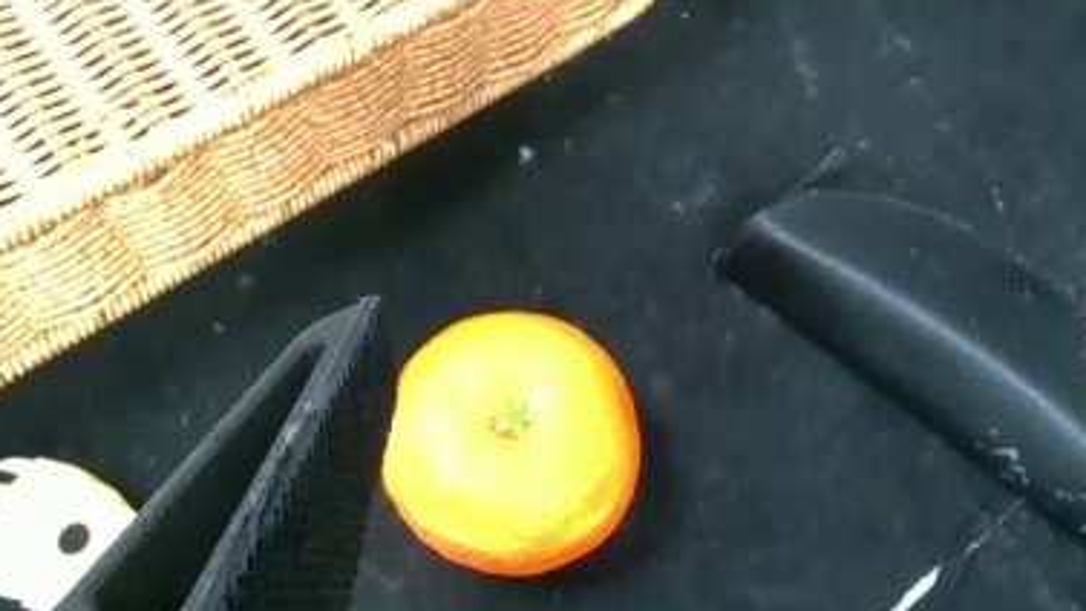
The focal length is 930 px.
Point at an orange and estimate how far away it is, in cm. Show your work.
Location: (517, 436)
Edges: (491, 573), (540, 315)
Apparent size = √((540 - 491)² + (573 - 315)²) = 263 px
Actual size ≈ 7.2 cm
Distance = focal length × actual size / apparent size = 930 × 7.2 / 263 = 25.5 cm
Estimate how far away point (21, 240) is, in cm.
23.4
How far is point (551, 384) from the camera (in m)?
0.254
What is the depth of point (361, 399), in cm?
10.3
